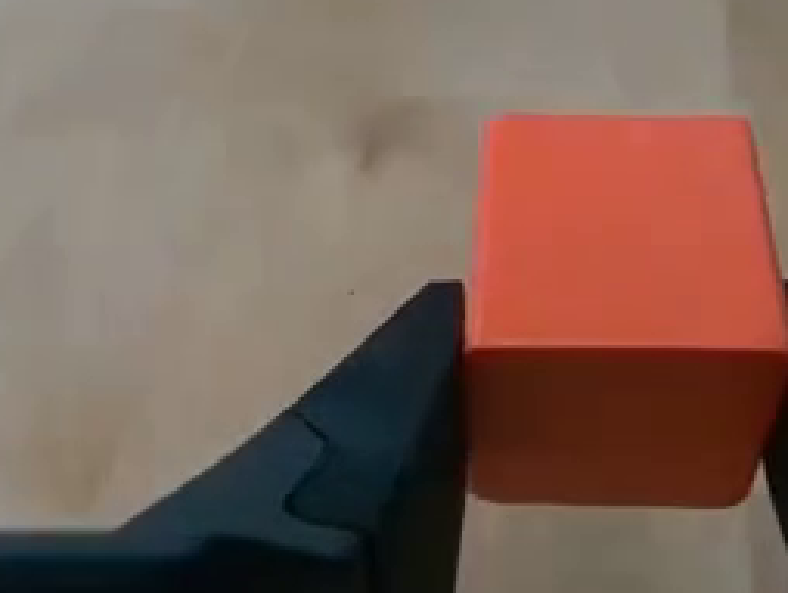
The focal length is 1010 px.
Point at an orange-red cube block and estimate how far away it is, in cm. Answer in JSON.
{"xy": [628, 299], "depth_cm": 9.0}
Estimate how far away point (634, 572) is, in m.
0.143
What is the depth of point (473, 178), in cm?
19.6
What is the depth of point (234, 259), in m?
0.173
